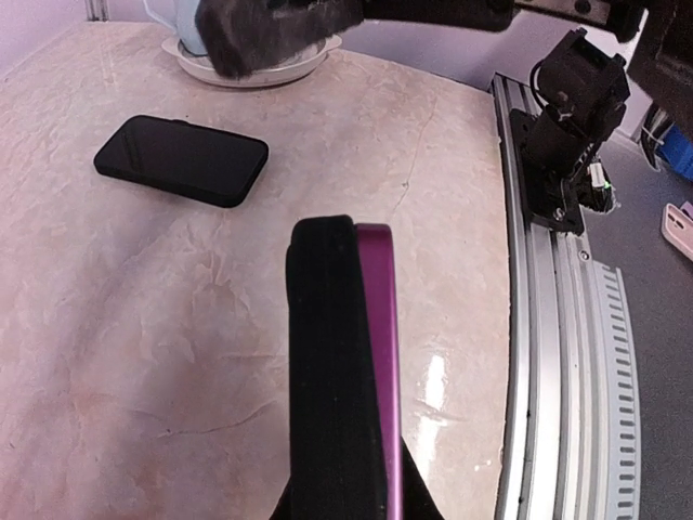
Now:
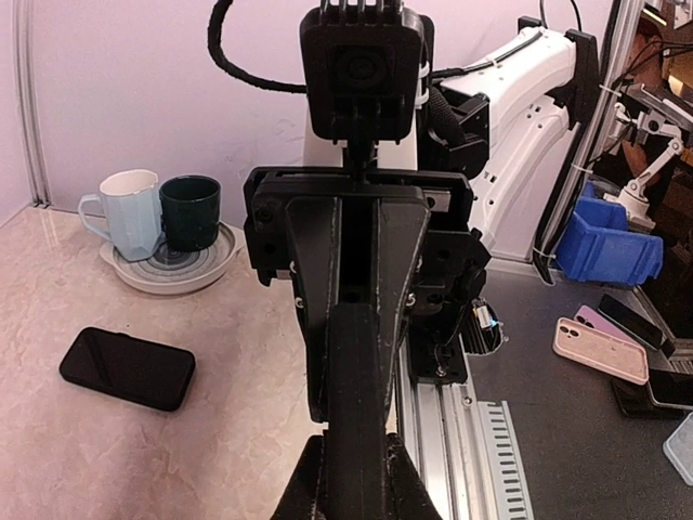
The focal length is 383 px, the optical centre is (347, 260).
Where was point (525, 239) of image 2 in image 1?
[634, 118]
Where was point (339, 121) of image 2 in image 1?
moved
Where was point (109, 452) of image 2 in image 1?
[141, 255]
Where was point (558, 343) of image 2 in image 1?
[667, 227]
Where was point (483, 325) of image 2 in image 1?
[595, 184]
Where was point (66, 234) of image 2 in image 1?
[123, 39]
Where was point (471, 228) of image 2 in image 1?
[615, 53]
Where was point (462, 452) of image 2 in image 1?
[578, 313]
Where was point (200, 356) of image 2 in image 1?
[275, 150]
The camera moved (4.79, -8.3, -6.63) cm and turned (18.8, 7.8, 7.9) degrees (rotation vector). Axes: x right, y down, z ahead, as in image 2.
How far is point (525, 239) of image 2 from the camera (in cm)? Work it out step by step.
Same point in image 1: (634, 118)
Lens distortion: too large to triangulate
Estimated depth ≈ 65.9 cm
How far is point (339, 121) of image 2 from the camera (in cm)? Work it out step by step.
Same point in image 1: it moved, so can't triangulate
Estimated depth ≈ 12.0 cm
